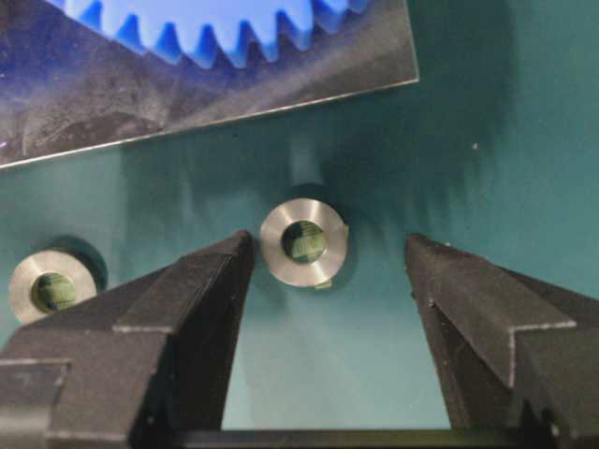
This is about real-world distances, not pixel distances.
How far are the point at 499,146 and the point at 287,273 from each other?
66 millimetres

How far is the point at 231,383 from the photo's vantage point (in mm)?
171

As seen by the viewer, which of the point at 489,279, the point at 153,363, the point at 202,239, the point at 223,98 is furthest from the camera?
the point at 202,239

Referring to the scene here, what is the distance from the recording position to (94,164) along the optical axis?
6.26 inches

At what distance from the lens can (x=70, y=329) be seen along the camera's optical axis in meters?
0.087

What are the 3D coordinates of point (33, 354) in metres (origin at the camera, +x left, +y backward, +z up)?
(0.035, -0.081, -0.016)

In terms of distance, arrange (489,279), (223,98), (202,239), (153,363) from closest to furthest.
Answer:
(153,363)
(489,279)
(223,98)
(202,239)

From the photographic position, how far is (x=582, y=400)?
7.4 cm

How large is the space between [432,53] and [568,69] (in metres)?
0.036

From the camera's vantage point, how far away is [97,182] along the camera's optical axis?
0.161 meters

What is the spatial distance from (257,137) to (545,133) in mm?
76

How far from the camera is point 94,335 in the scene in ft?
0.281

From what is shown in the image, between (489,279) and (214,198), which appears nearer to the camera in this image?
(489,279)

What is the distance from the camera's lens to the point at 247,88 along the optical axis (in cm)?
14.4

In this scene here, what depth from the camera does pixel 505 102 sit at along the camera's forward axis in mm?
160

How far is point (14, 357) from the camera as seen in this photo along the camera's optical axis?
0.263ft

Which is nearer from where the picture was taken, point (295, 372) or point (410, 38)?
point (410, 38)

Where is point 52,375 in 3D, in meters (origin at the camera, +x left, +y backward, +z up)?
(0.031, -0.077, -0.018)

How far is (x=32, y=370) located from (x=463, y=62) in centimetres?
12.8

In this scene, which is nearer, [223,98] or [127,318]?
[127,318]

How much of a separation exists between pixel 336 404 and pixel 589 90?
0.359ft

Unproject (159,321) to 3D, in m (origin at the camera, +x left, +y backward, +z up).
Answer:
(0.021, -0.092, -0.013)

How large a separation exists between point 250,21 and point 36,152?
70 mm
